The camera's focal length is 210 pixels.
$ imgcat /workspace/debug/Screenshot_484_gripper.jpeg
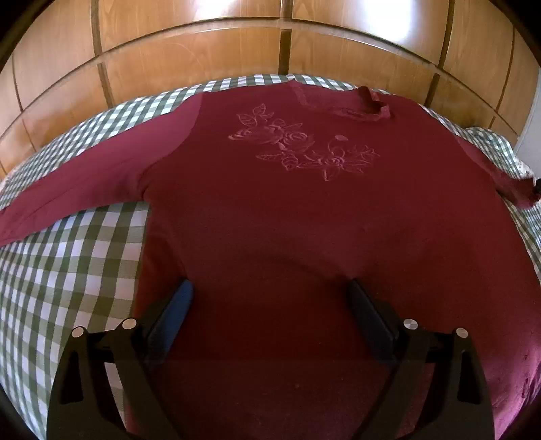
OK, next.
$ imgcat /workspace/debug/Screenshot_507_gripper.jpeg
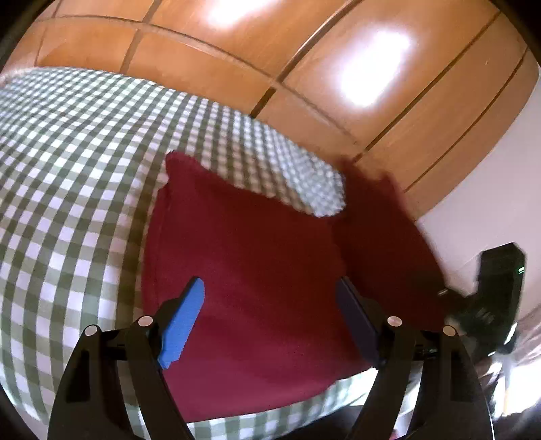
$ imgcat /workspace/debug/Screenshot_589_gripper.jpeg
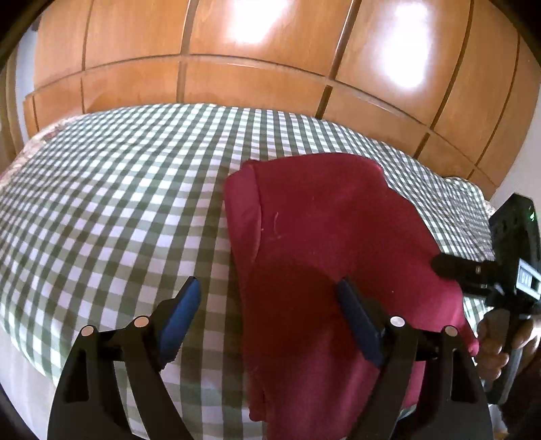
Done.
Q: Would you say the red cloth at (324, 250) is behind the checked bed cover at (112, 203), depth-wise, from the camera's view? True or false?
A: false
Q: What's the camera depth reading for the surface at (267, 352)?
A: 4.3 inches
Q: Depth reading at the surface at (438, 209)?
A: 15.3 inches
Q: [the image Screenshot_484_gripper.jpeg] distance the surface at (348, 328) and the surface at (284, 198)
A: 3.3 inches
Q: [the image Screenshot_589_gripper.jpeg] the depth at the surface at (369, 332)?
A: 2.9 inches
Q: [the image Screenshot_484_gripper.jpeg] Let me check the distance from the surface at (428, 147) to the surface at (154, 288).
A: 10.9 inches
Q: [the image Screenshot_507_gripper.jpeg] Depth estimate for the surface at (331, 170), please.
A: 23.9 inches
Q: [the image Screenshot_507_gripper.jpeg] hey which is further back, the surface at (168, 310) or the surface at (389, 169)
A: the surface at (389, 169)
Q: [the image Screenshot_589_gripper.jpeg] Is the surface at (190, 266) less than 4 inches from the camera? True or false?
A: false
